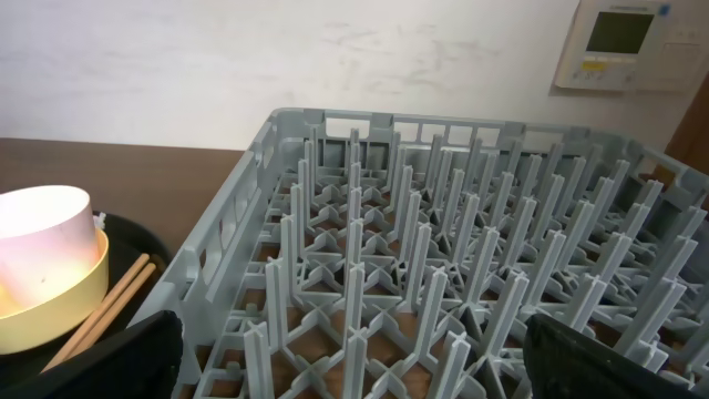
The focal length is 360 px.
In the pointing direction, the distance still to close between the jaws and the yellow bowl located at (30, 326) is 11.6 cm.
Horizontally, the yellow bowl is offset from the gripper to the left.
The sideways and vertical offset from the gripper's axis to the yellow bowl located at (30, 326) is 22.5 cm left and 11.4 cm down.
